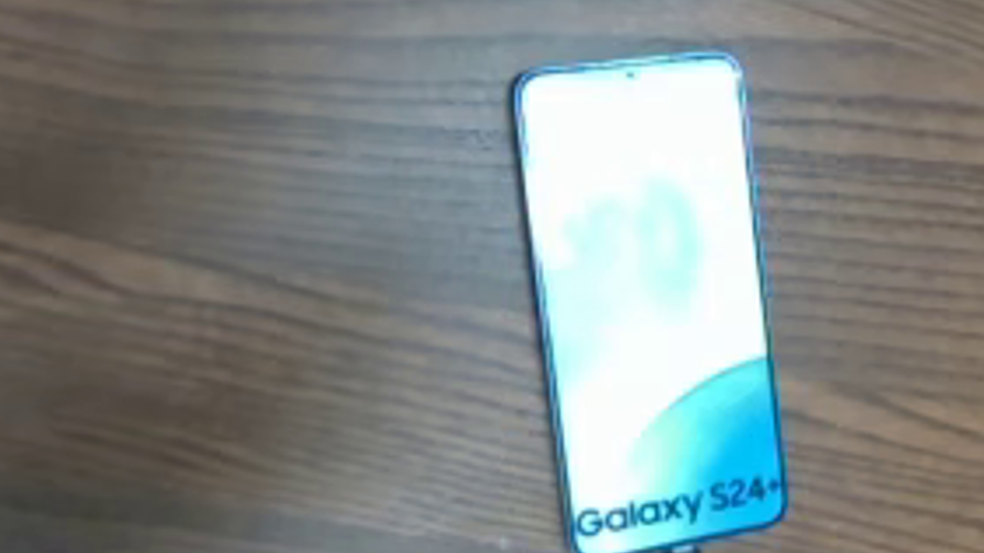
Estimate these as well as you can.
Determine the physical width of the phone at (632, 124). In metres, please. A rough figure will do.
0.07
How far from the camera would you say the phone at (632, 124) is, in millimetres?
360
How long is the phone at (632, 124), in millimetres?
155
